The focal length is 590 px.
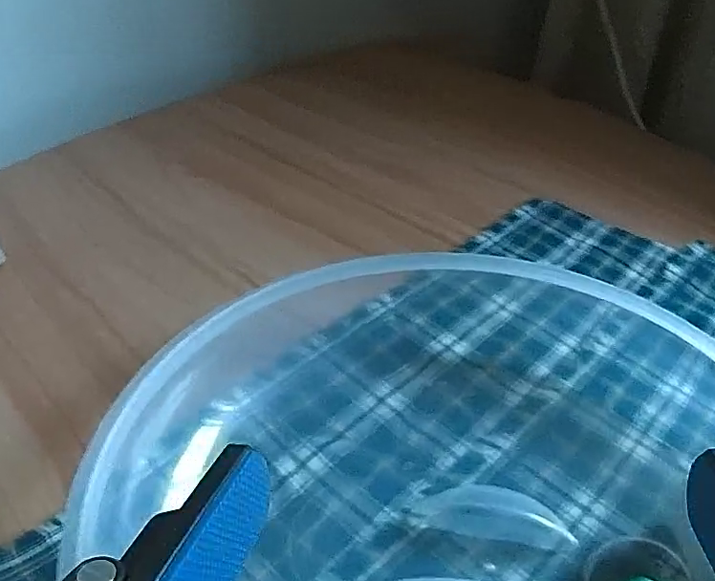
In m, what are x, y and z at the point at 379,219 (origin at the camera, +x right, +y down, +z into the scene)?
(0.011, -0.037, 0.309)

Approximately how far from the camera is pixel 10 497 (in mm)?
167

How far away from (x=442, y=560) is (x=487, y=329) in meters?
0.109

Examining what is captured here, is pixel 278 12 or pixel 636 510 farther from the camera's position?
pixel 278 12

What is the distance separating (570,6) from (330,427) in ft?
1.970

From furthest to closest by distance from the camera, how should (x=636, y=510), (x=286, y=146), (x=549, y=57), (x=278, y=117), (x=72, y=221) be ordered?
(x=549, y=57) → (x=278, y=117) → (x=286, y=146) → (x=72, y=221) → (x=636, y=510)

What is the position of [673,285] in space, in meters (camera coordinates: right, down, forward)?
(0.161, -0.003, 0.270)

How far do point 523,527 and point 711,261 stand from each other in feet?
0.691

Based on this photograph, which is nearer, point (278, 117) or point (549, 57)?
point (278, 117)

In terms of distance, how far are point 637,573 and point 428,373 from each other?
10.7 centimetres

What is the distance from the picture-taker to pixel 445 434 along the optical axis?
19.8 centimetres

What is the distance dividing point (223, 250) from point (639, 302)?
18.9 cm

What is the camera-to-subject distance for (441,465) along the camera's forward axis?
0.615ft

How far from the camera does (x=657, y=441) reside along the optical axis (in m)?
0.193

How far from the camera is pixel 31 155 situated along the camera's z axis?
384mm

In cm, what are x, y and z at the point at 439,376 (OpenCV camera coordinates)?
(3.1, 3.3, 21.9)

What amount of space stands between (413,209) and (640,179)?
0.178 metres

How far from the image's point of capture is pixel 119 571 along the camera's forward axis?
0.077 meters

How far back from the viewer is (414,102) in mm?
448

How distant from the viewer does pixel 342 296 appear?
8.55 inches

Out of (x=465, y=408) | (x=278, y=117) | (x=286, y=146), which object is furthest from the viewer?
(x=278, y=117)

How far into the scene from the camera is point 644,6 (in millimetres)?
549
